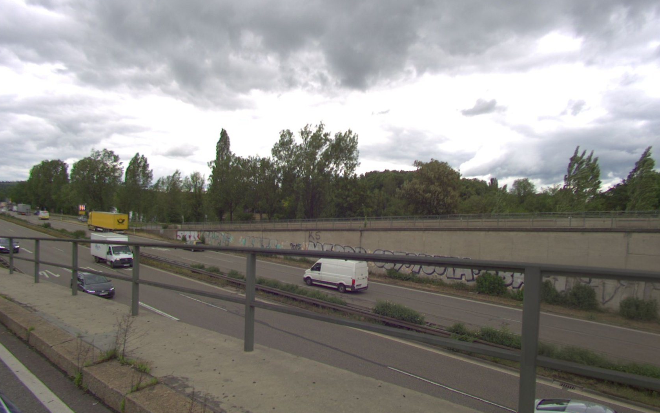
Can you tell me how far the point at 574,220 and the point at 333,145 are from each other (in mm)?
37204

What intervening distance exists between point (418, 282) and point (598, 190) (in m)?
23.5

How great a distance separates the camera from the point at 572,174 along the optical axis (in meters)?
38.5

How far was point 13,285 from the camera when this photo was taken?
827 cm

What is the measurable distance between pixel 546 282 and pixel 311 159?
39469 millimetres

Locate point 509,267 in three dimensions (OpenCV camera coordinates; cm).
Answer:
(1429, 472, 3180)

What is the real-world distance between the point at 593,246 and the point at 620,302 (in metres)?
3.90

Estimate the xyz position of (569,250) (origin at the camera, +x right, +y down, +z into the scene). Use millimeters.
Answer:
(17473, 3106, 29198)

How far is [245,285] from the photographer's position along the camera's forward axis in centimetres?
2997

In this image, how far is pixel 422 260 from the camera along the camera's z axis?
36591 millimetres

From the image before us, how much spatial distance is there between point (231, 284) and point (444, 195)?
26.4 meters

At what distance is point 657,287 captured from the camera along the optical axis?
2609 centimetres

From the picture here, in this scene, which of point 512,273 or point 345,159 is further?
point 345,159

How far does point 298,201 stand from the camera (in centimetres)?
6878

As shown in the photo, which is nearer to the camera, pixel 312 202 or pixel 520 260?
pixel 520 260

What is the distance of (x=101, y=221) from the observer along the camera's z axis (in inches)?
3037

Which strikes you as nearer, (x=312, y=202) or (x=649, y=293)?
(x=649, y=293)

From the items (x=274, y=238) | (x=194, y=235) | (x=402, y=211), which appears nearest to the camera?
(x=274, y=238)

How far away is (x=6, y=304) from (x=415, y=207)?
156ft

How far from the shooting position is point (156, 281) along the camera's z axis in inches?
1290

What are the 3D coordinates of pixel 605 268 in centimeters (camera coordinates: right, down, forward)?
(1910, 421, 2787)

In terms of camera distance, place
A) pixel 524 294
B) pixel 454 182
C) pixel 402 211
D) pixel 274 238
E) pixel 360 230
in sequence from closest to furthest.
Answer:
pixel 524 294
pixel 360 230
pixel 454 182
pixel 274 238
pixel 402 211

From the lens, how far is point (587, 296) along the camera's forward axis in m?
28.5
